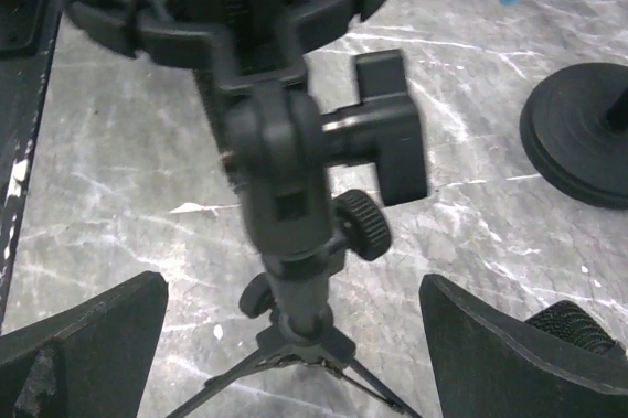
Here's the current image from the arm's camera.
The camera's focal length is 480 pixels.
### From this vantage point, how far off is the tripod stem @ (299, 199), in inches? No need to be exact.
3 inches

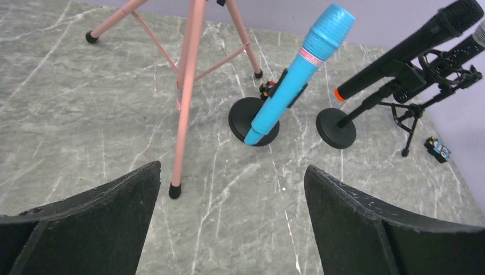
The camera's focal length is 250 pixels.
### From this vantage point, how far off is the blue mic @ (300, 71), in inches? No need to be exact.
13 inches

